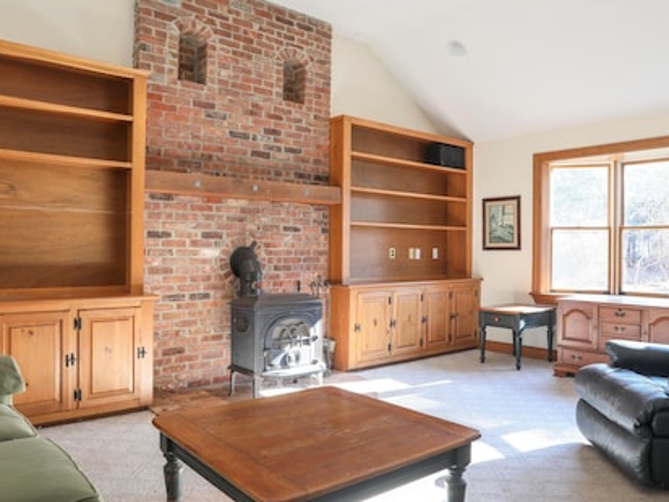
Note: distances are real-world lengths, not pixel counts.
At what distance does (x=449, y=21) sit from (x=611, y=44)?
1413mm

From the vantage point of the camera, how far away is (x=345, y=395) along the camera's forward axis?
8.92 feet

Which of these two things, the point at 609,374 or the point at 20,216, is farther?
the point at 20,216

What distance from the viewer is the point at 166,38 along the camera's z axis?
14.3 ft

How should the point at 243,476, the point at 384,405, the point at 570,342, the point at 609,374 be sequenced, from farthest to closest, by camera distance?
1. the point at 570,342
2. the point at 609,374
3. the point at 384,405
4. the point at 243,476

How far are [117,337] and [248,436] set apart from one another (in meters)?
2.00

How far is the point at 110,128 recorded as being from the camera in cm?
418

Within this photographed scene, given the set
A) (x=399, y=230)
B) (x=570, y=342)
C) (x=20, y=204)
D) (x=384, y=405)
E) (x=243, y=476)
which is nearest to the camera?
(x=243, y=476)

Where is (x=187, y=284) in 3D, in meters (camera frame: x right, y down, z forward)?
(-1.21, 0.27, 4.46)

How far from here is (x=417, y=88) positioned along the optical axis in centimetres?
611

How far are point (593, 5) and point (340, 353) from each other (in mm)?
3665

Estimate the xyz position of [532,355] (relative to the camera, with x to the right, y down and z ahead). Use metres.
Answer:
(2.17, 1.15, 5.97)

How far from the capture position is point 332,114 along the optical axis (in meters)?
5.58

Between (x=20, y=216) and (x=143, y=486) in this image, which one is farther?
(x=20, y=216)

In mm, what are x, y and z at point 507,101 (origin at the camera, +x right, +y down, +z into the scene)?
(1812, -1565, 5701)

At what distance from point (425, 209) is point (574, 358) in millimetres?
2371

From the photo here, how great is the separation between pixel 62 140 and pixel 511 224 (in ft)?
15.2

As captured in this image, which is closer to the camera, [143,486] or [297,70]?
[143,486]

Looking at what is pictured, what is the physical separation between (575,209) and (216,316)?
4027 mm

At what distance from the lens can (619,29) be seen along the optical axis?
4449 mm

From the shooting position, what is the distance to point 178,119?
14.5 ft

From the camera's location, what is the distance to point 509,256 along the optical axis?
6.25 meters

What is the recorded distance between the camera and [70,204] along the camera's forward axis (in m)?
4.00
